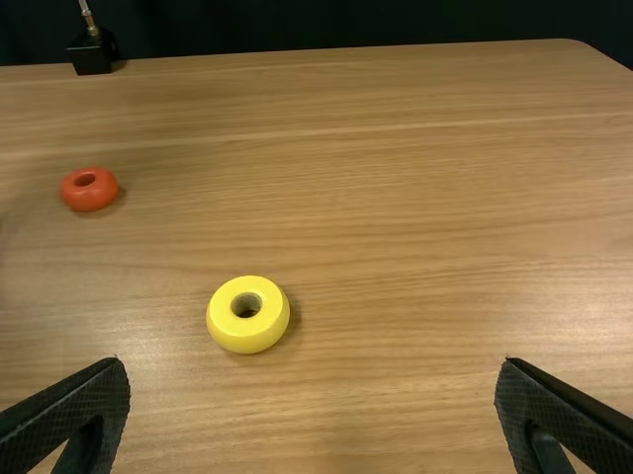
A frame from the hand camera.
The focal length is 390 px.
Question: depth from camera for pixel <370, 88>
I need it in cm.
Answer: 46.8 cm

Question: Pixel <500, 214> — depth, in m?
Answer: 0.306 m

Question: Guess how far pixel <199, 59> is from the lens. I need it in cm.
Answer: 54.4 cm

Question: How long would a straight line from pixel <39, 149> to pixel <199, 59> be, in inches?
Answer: 10.1 in

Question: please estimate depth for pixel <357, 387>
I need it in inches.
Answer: 8.3 in

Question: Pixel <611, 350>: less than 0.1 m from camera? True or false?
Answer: false

